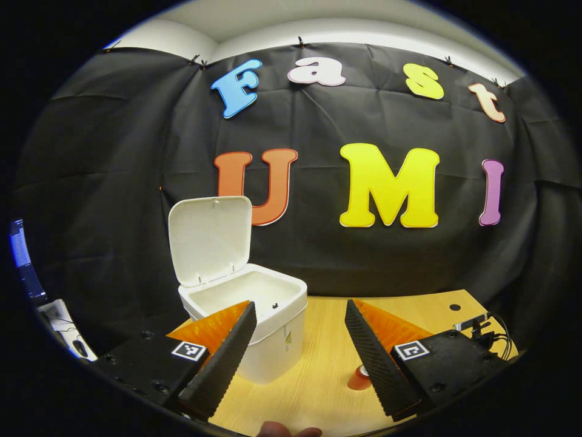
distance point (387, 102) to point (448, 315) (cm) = 91.3
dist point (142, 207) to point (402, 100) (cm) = 115.4
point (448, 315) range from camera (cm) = 42.9
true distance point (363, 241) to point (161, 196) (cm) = 86.1
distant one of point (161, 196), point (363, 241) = point (161, 196)
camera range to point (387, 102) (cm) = 53.1
